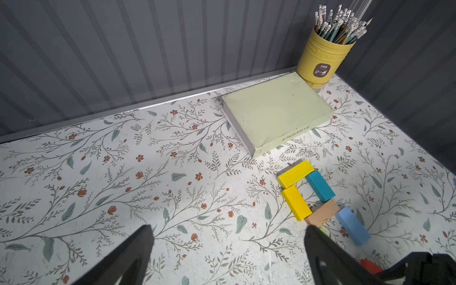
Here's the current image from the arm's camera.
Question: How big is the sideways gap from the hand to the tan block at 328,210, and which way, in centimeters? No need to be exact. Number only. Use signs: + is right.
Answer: 20

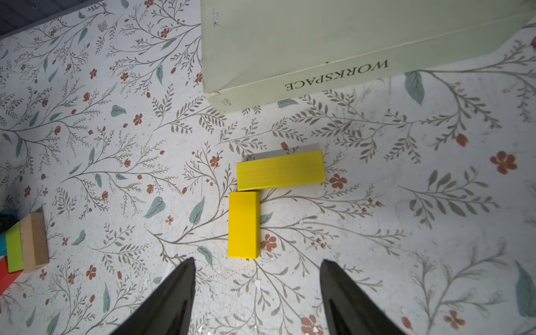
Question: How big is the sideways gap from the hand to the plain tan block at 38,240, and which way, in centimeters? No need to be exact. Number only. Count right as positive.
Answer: -32

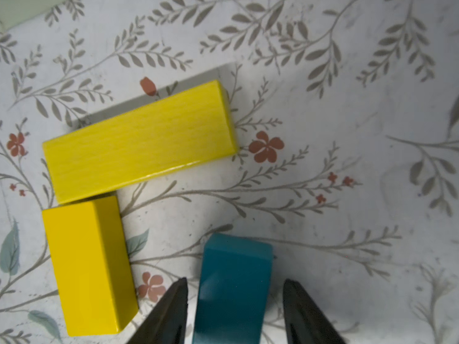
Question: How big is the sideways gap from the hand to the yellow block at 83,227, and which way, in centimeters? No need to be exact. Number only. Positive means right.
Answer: -7

